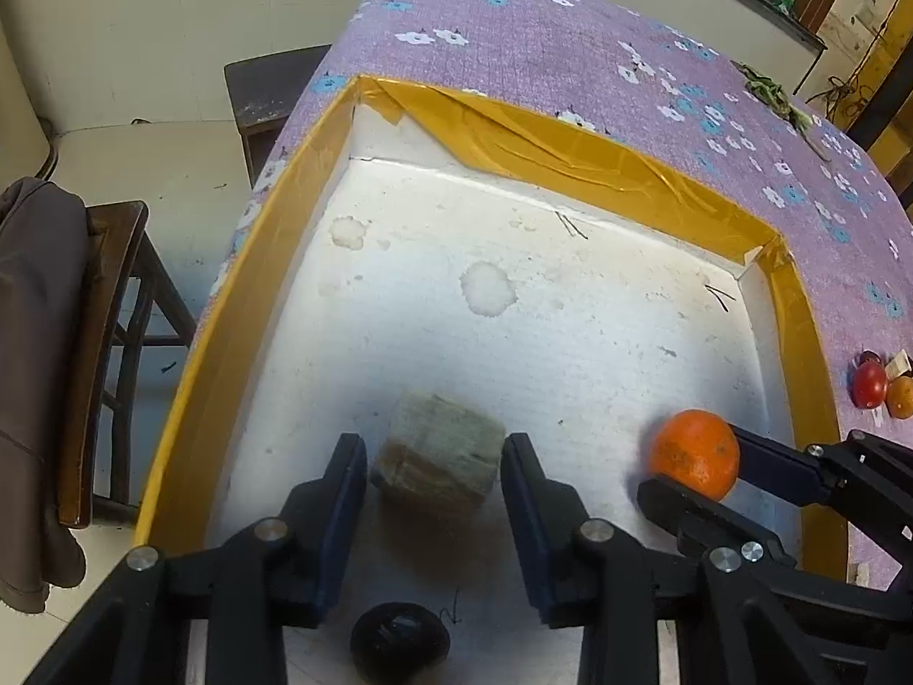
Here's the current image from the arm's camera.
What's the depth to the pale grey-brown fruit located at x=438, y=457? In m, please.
It's roughly 0.102 m from the lens.
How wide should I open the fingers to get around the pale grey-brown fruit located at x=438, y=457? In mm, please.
I'd say 28 mm.
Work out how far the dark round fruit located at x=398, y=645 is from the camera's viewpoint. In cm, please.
8.8 cm from the camera.
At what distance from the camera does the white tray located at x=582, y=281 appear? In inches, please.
It's 7.0 in away.
